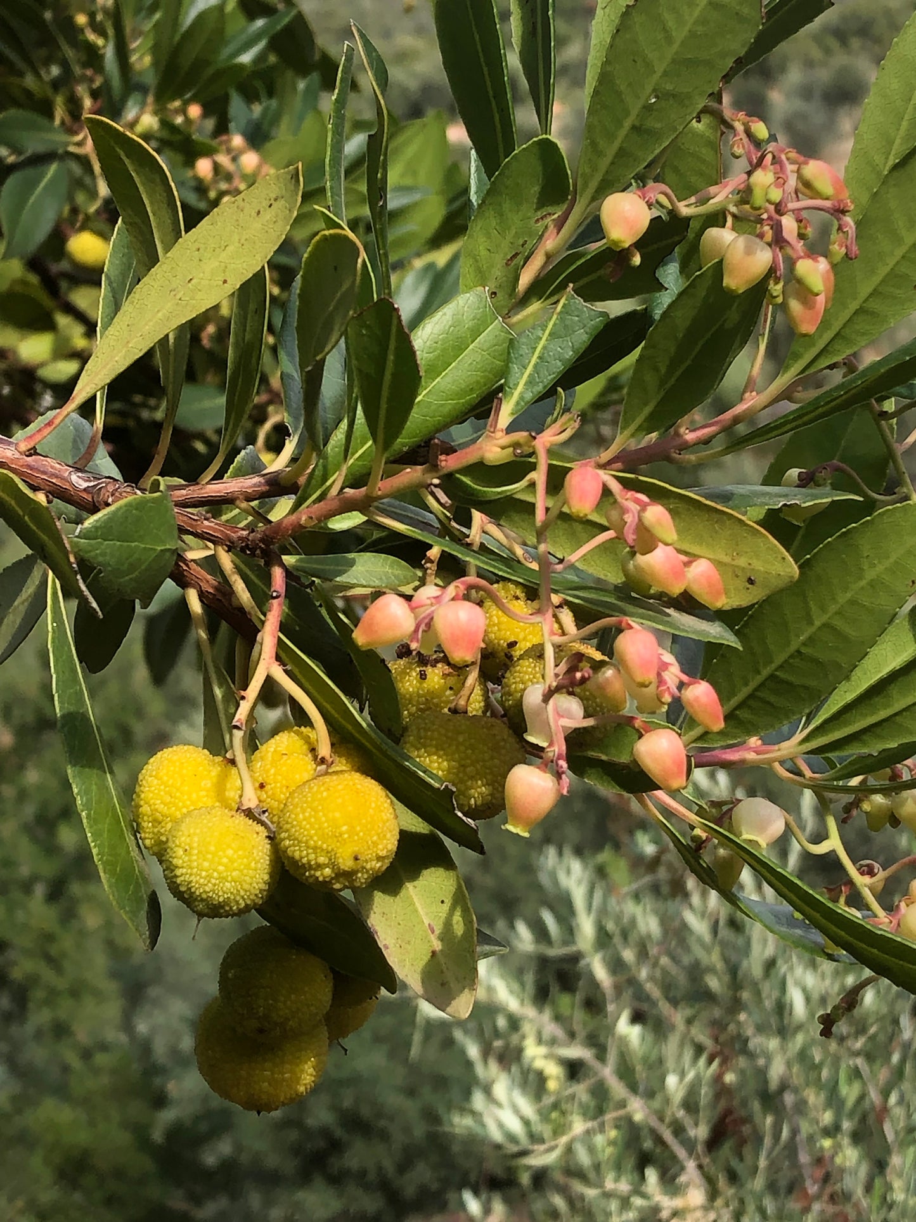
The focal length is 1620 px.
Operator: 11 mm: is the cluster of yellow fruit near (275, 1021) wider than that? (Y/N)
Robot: Y
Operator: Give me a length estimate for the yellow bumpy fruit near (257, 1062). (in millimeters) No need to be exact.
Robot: About 19 mm
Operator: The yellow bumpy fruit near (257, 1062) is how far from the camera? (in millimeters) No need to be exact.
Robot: About 242 mm
